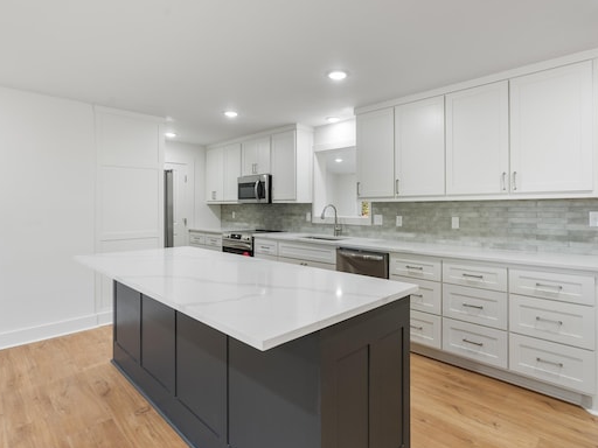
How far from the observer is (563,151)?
7.52 ft

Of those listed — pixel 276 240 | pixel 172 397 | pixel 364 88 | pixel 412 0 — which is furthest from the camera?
pixel 276 240

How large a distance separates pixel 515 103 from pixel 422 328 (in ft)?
6.22

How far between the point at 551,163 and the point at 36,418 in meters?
3.70

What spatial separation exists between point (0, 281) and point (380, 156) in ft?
12.0

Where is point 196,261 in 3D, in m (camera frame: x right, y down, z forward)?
(-0.65, 0.24, 2.30)

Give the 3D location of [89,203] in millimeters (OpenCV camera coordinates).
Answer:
(-2152, -216, 3770)

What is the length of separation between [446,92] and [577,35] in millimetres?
994

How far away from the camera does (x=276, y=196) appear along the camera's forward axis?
4737 mm

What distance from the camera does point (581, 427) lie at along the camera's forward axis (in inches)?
75.8

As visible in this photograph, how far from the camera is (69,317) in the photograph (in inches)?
145

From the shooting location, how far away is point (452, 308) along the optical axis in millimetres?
2640

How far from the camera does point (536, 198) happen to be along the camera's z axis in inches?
95.4

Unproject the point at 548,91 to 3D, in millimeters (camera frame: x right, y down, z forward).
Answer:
(1765, -938, 2350)

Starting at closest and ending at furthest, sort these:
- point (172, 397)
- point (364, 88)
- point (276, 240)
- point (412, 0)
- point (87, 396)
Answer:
point (412, 0) < point (172, 397) < point (87, 396) < point (364, 88) < point (276, 240)

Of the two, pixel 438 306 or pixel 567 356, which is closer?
pixel 567 356

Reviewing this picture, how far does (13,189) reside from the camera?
3.35 m

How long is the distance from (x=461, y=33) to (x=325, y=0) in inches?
35.4

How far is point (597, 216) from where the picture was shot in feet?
7.95

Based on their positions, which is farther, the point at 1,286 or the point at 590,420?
the point at 1,286

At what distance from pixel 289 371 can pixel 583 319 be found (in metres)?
1.93

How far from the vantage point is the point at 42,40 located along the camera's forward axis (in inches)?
91.3

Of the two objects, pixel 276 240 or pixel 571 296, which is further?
pixel 276 240
